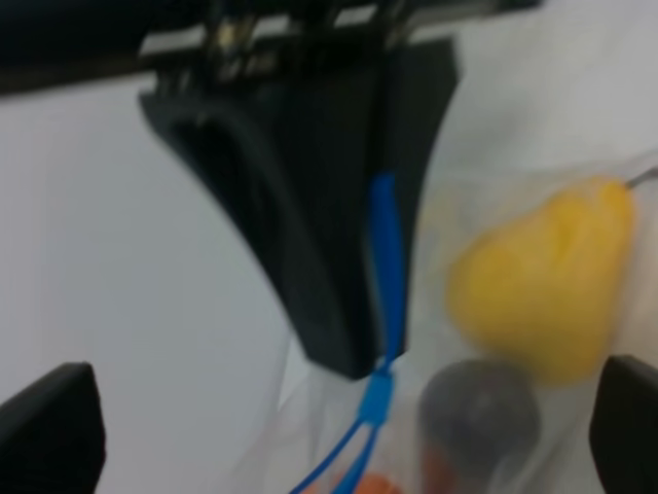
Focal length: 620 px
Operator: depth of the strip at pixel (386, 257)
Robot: Approx. 104 mm
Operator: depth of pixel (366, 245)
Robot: Approx. 101 mm
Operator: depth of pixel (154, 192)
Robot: Approx. 383 mm
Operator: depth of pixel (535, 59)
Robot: Approx. 259 mm
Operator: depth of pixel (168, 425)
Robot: Approx. 414 mm
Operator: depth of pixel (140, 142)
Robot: Approx. 383 mm
